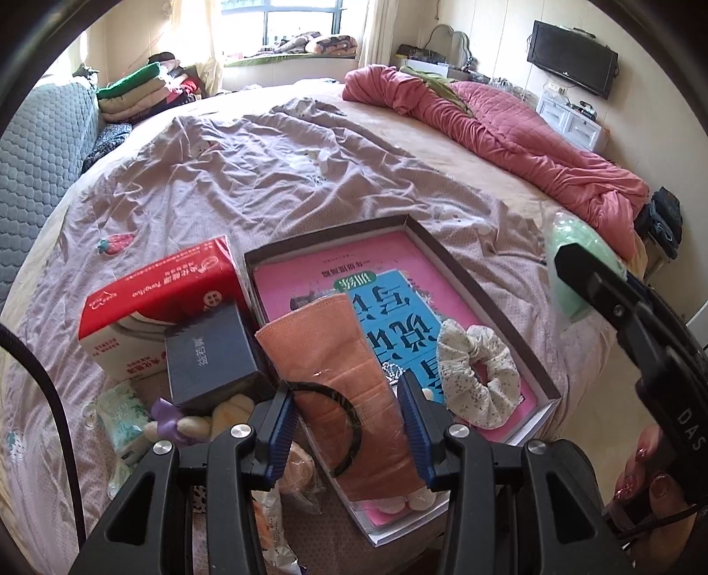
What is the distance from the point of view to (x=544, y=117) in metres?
1.259

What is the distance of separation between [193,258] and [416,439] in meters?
0.233

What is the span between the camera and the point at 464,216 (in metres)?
0.415

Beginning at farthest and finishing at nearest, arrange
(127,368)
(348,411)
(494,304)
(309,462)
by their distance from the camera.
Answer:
1. (494,304)
2. (127,368)
3. (309,462)
4. (348,411)

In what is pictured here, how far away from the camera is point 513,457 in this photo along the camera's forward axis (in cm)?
6.5

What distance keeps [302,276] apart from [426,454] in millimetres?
259

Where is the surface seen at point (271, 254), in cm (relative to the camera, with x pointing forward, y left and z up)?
(30.2, 9.2, 6.4)

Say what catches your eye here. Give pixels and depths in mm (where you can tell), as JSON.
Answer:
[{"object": "pink quilt", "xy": [509, 133], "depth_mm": 597}, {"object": "floral scrunchie", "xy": [482, 376], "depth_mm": 240}, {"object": "shallow box", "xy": [500, 319], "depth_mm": 267}, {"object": "rumpled lilac sheet", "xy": [266, 168], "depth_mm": 472}, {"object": "clear wrapper", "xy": [336, 367]}, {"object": "red tissue box", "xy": [159, 305], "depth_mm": 188}]

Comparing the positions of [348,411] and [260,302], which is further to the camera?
[260,302]

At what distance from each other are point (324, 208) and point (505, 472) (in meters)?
0.367

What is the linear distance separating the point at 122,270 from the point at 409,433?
1.449 ft

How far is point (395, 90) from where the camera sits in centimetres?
76.9

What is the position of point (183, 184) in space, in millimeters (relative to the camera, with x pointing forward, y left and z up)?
(414, 327, 243)

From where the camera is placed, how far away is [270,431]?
7.8 cm

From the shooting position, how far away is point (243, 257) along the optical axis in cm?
27.6

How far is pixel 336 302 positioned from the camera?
11.6 centimetres

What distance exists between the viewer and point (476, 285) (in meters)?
0.289

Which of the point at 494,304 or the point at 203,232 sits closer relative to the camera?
the point at 494,304
